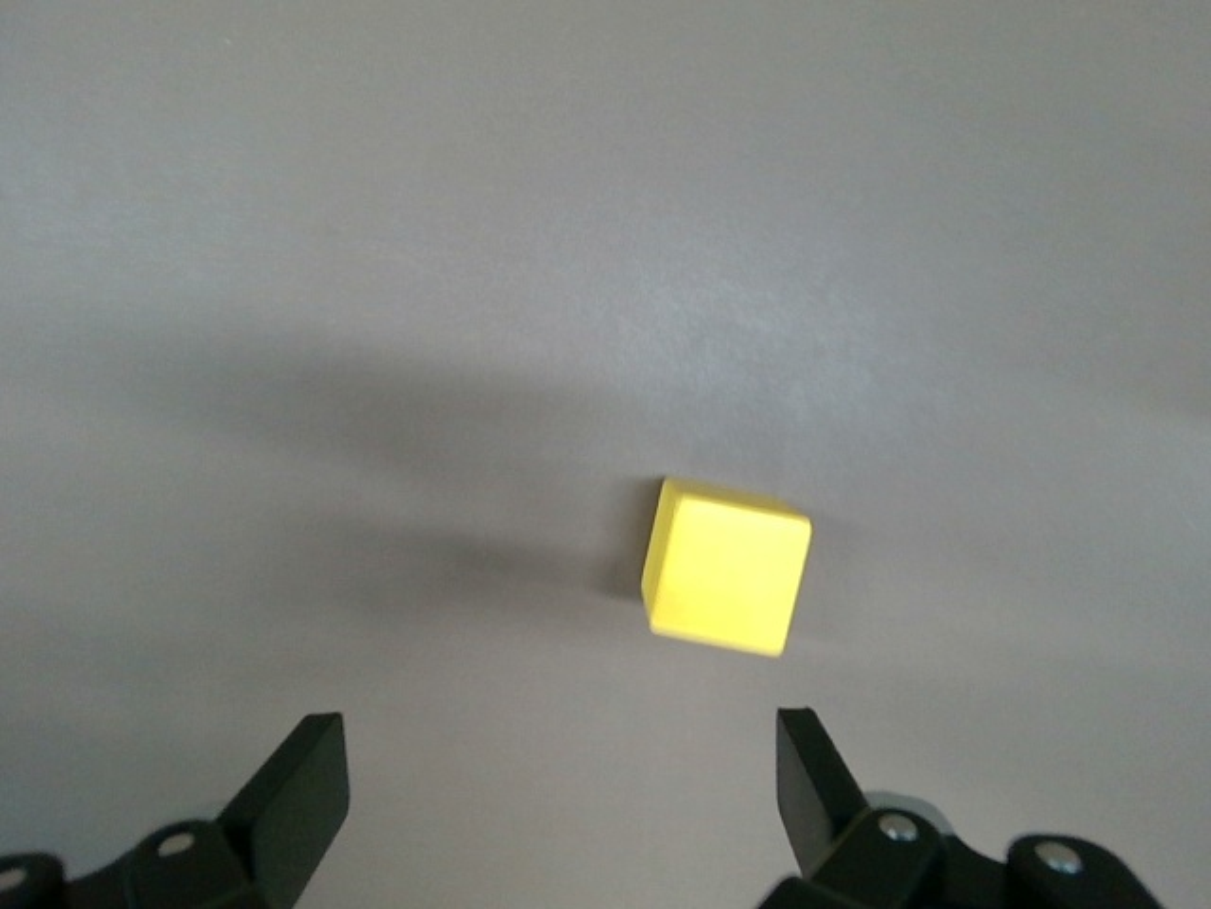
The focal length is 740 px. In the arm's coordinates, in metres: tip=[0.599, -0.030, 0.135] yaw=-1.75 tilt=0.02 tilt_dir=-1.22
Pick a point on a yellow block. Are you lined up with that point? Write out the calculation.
Yellow block: pixel (725, 550)
Spot straight below the gripper: (573, 569)
Error right in the picture ≈ 0.054 m
Error up in the picture ≈ 0.018 m
Picture right, in the arm's axes = (cos(yaw), sin(yaw)) = (cos(-1.75), sin(-1.75)) = (-0.178, -0.984)
Picture up, in the arm's axes = (-sin(yaw), cos(yaw)) = (0.984, -0.178)
Move = error right × picture right + error up × picture up = 0.054 × (-0.178, -0.984) + 0.018 × (0.984, -0.178) = (0.008, -0.056) m
Target = tip + move = (0.599, -0.030) + (0.008, -0.056) = (0.607, -0.086) m
Length of the move = √(0.008² + (-0.056)²) = 0.057 m
Lined up (within 0.02 m)? 0.057 ≥ 0.02, so no
